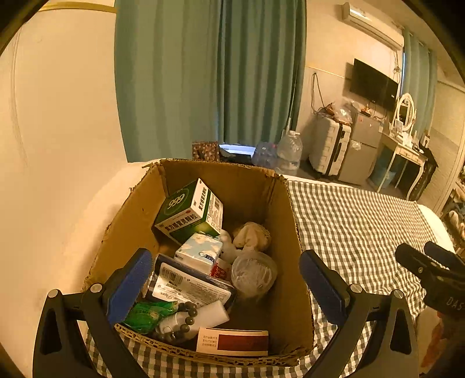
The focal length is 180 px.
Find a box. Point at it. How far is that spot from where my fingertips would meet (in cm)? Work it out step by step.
Where the fingertips would meet: pixel (227, 244), depth ≈ 13.1 cm
Box: pixel (192, 209), depth ≈ 24.5 cm
Forward = object depth − fingertip depth = 24.5 − 13.1 = 11.4 cm
Right of the fingertips ≈ -4.8 cm
Down from the fingertips ≈ -1.9 cm
Straight-line distance = √(forward² + right² + down²) = √(11.4² + (-4.8)² + (-1.9)²) = 12.5 cm
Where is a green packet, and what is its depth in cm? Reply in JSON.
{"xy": [144, 317], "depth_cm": 15.9}
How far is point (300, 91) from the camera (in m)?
1.512
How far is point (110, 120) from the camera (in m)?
0.384
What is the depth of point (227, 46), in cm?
135.4
